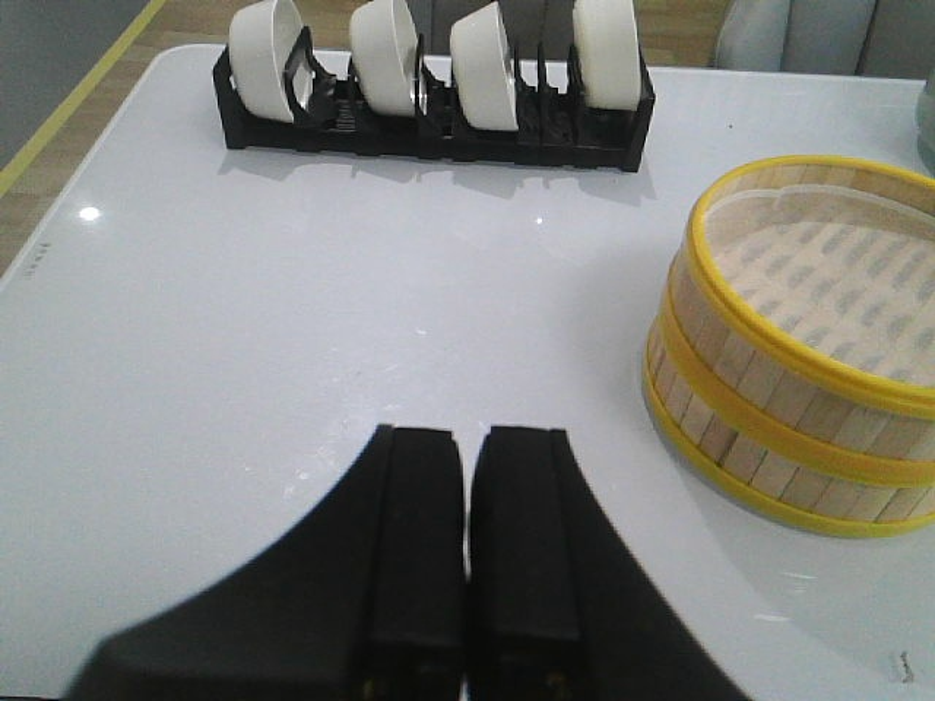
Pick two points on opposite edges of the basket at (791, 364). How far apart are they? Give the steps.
Real span ≈ 23.9 cm
Edges: (788, 156), (788, 523)
Apparent span = 523 − 156 = 367 px
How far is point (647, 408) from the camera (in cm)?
49.2
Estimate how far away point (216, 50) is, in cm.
83.5
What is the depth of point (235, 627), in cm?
6.7
